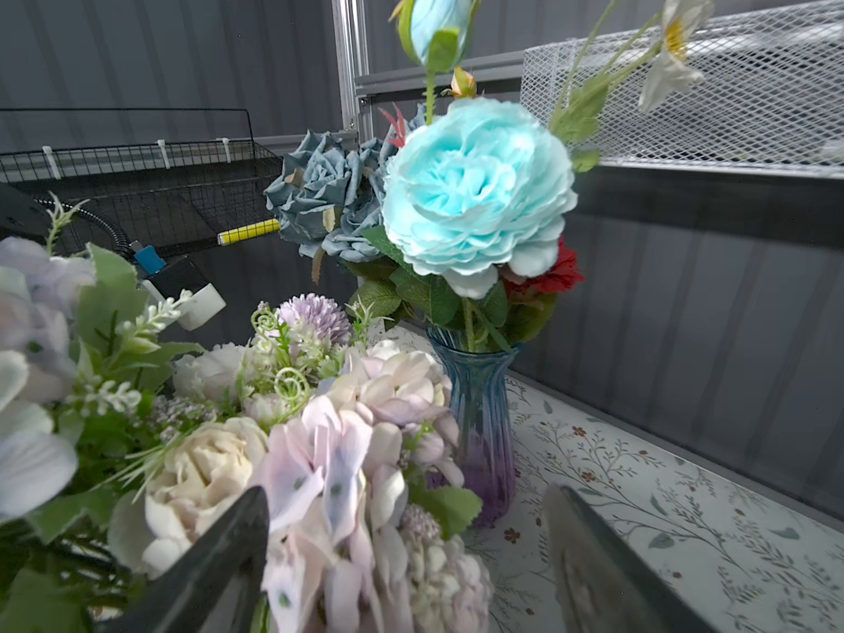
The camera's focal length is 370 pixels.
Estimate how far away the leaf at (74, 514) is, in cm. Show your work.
Physical size ≈ 2.5 cm
Opposite edges: (32, 525), (114, 504)
Apparent size = √((114 - 32)² + (525 - 504)²) = 85 px
Distance from the camera = focal length × physical size / apparent size = 370 × 2.5 / 85 = 10.9 cm
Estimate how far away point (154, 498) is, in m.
0.118
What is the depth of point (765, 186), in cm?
38.4
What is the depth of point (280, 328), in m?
0.210
